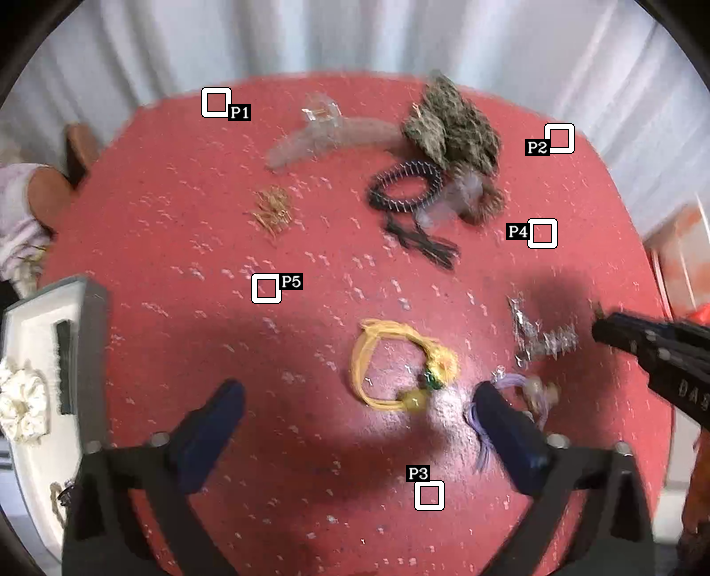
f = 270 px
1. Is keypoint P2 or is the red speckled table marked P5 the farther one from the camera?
Keypoint P2
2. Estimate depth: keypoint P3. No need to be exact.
13 centimetres
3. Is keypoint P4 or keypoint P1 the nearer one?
Keypoint P4
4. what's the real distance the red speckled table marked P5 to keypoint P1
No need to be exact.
30 centimetres
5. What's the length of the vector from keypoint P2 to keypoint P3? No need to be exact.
49 centimetres
